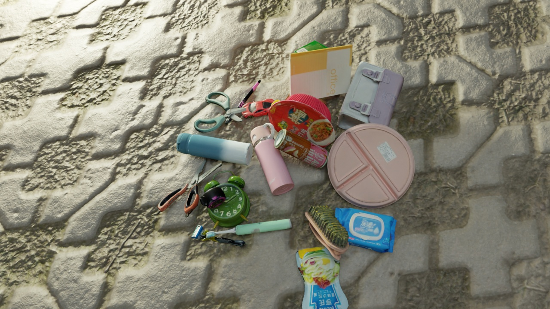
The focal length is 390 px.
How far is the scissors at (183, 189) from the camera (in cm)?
107.8
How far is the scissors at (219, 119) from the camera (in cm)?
119.7
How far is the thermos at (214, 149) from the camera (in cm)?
112.9
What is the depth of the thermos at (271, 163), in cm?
109.1
